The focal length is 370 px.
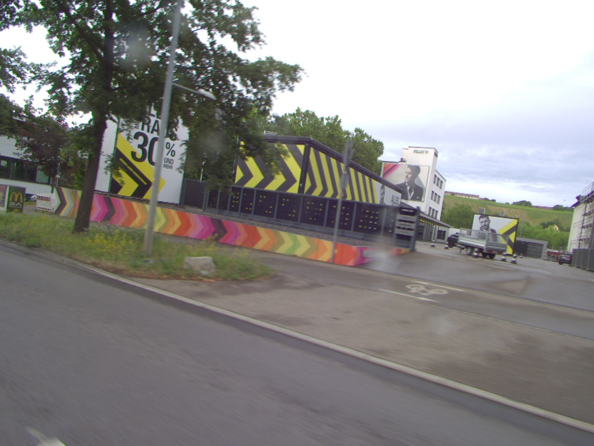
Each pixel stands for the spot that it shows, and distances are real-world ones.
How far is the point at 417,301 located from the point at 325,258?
5582 mm

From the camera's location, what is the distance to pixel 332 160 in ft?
95.0

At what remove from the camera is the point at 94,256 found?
943cm

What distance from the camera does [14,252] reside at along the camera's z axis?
1059cm

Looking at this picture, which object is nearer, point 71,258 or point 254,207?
point 71,258

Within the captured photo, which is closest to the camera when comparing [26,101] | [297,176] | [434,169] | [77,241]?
[77,241]

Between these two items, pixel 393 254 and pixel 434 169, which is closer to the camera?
pixel 393 254

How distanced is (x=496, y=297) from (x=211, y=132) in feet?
35.7

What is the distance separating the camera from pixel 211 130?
11891 millimetres

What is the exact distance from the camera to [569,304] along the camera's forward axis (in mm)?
9385

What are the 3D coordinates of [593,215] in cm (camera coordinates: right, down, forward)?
(4726, -127, 5635)

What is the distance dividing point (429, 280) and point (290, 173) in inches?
656

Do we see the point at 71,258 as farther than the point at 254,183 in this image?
No

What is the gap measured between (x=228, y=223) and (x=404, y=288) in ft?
28.9

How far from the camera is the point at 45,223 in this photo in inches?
518

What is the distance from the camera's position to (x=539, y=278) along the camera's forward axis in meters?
14.2

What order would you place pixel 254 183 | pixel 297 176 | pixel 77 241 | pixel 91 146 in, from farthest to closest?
pixel 254 183
pixel 297 176
pixel 91 146
pixel 77 241

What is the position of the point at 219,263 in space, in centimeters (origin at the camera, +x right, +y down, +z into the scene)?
(-191, 96, 927)

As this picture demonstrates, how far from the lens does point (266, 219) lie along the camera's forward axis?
22471mm

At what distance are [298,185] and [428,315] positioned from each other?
19774mm

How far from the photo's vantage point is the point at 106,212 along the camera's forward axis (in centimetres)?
2118

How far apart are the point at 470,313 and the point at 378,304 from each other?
186 centimetres

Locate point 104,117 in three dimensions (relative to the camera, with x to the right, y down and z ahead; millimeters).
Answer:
(-5972, -3157, 12137)
